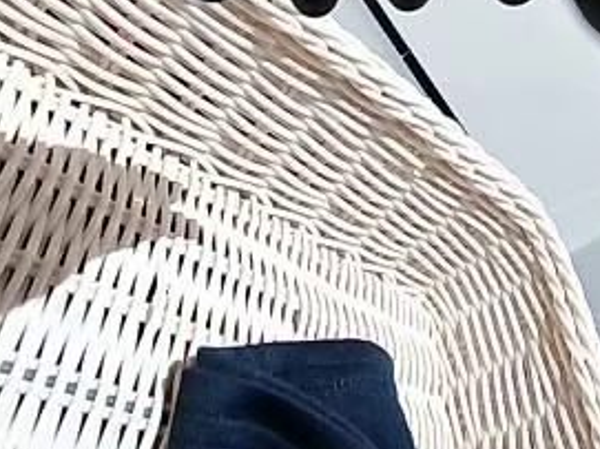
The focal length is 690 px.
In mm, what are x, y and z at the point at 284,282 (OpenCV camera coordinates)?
(-6, 24, 292)

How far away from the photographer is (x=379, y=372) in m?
0.264

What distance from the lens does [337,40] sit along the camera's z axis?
0.245 metres

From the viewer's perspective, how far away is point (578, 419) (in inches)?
11.50

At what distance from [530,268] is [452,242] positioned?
0.039m

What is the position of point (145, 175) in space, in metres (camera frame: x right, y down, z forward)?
(-0.059, -0.019, 0.267)

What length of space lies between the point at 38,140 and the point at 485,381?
219 mm

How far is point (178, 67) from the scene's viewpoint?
9.95 inches

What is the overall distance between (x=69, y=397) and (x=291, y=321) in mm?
97

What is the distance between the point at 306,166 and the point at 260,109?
3.6 centimetres

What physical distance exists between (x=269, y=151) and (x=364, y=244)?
72mm

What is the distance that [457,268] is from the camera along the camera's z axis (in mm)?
339

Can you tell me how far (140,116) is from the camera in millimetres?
268

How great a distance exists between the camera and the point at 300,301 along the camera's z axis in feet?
0.959

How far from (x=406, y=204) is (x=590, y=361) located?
0.104 metres

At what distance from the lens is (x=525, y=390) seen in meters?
0.311

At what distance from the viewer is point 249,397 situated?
0.755ft

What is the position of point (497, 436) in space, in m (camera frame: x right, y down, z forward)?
(0.087, 0.093, 0.308)
